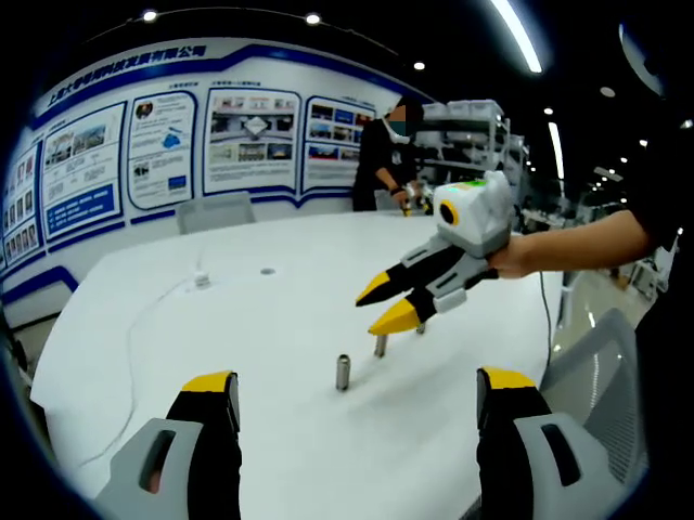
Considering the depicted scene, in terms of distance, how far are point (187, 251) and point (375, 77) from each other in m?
2.974

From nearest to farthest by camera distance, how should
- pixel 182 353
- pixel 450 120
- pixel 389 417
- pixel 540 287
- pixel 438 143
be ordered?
pixel 389 417 < pixel 182 353 < pixel 540 287 < pixel 450 120 < pixel 438 143

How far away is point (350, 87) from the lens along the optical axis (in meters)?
2.104

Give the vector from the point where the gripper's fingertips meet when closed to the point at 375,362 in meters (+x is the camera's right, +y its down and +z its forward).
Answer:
(0.028, 0.079, 0.190)

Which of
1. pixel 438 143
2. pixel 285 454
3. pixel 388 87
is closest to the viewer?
pixel 285 454

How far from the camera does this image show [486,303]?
1.512ft

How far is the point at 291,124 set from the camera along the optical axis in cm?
192.7

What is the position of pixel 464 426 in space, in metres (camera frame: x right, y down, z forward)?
(0.131, 0.190, 0.199)

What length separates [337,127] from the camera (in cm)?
224.3

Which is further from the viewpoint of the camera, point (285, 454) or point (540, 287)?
point (540, 287)

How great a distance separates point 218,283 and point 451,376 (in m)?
0.511

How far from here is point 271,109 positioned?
1.744m

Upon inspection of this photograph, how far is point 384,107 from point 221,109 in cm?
200.5

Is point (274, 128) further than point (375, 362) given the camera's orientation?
Yes

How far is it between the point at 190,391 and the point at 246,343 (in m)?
0.273

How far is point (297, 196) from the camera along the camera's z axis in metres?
2.303

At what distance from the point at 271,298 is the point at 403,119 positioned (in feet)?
4.641

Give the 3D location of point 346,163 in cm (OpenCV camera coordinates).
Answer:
(-8.2, -119.8, 249.9)

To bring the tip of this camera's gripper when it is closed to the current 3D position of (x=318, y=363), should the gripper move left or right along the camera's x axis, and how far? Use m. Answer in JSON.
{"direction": "left", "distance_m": 0.053}

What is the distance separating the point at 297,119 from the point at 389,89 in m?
1.454

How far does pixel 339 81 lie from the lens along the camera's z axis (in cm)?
200.0

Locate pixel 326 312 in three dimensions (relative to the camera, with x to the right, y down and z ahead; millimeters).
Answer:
(-48, 86, 412)

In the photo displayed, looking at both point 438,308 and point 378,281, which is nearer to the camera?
point 438,308

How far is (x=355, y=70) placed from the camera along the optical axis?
2.032 m

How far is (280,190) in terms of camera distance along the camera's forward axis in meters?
2.159

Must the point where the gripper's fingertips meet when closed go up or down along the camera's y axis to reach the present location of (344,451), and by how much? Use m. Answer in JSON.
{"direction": "down", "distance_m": 0.132}

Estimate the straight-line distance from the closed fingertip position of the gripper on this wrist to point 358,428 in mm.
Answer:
152
